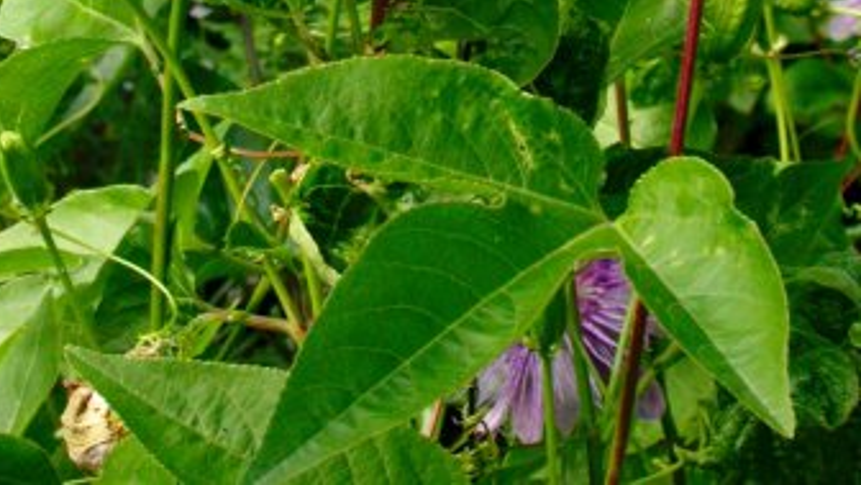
Depth to the green leaf at pixel (424, 129), please. Answer: The green leaf at pixel (424, 129) sits about 0.562 m away.
Say the depth of the green stem at pixel (165, 165). Answer: Approximately 0.700 m.
